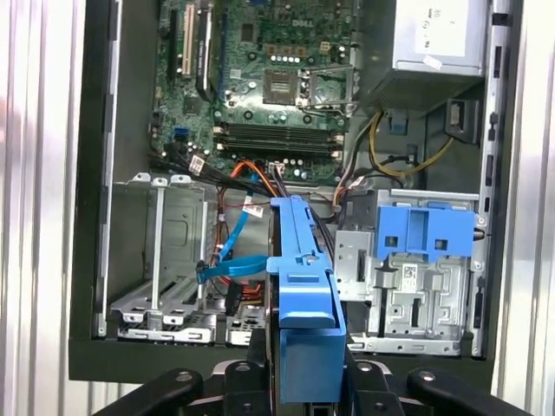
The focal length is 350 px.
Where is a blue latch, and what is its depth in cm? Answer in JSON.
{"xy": [436, 230], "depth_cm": 28.7}
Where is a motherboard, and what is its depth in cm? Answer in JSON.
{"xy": [255, 74], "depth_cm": 43.4}
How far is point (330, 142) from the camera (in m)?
0.429
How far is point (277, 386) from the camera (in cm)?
11.3
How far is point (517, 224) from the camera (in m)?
0.464
